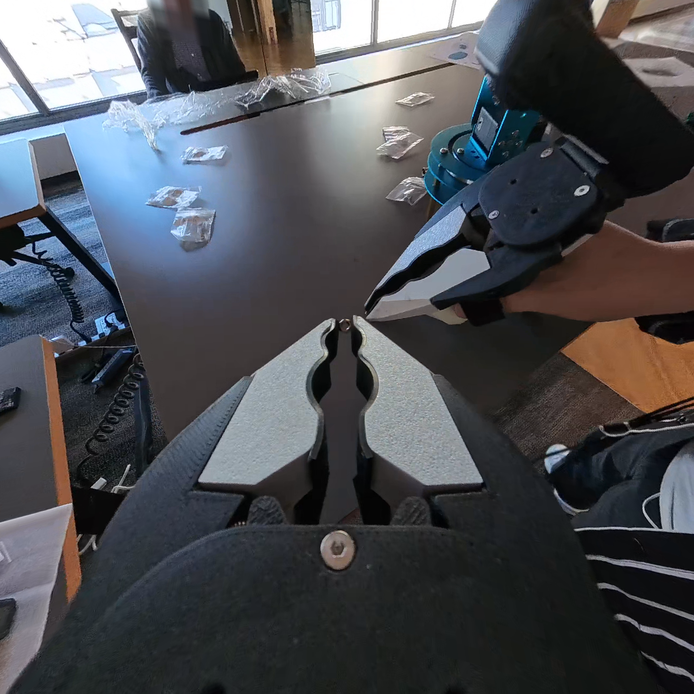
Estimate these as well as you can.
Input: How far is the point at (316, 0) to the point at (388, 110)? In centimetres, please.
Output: 383 centimeters
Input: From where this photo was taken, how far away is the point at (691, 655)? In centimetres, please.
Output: 19 centimeters
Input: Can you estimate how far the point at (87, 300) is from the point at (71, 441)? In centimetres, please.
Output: 91 centimeters
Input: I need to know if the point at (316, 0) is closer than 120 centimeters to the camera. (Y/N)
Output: N
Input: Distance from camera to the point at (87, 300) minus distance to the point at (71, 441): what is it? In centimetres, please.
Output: 50 centimeters
